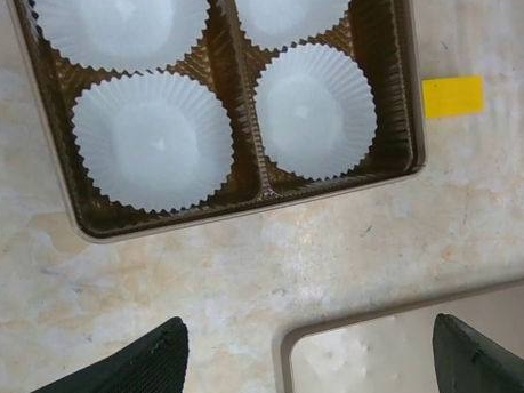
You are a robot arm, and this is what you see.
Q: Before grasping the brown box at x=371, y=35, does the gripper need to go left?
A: No
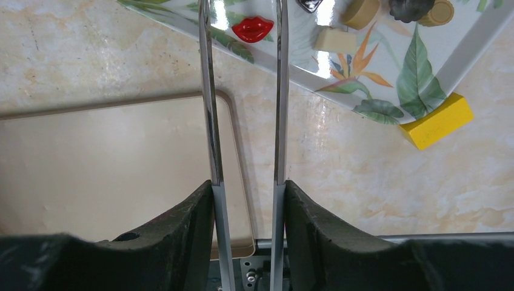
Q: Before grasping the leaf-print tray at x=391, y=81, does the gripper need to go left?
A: No
